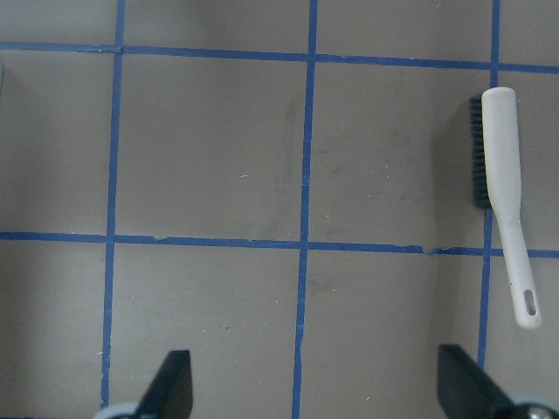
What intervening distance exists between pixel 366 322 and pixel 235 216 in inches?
8.56

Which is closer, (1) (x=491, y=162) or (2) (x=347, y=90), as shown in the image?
(1) (x=491, y=162)

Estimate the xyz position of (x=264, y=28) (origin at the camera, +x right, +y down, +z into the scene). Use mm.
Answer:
(-26, -226, 510)

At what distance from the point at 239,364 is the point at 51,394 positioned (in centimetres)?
24.4

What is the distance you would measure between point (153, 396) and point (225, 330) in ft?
1.374

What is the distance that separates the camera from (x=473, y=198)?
52.1 centimetres

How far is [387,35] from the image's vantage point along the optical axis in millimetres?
514

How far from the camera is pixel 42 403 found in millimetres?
513

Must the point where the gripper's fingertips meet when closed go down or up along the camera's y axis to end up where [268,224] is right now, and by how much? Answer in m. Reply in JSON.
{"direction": "up", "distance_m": 0.037}

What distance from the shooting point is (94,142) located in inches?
19.98

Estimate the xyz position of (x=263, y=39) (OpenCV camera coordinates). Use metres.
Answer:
(-0.027, -0.212, 0.511)

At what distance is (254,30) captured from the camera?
51.0cm

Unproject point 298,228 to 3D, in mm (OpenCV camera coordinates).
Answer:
(17, 28, 517)

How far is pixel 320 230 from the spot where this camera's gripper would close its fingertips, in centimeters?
36.0

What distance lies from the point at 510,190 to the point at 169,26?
45.8 cm

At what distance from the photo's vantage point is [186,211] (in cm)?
51.2

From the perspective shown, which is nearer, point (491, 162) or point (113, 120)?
point (491, 162)

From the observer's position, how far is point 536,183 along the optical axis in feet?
1.712

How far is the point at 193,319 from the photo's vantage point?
51.5cm

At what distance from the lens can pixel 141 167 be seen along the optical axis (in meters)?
0.510

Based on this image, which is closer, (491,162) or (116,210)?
(491,162)

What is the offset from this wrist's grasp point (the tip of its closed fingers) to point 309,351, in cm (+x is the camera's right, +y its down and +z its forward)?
(2.1, 12.6, 36.0)

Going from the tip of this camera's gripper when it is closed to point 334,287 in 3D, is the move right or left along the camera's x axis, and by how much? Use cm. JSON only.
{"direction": "right", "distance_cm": 5.3}

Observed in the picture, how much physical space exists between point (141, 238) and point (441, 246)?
15.14 inches

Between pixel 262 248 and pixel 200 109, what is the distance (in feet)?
0.632
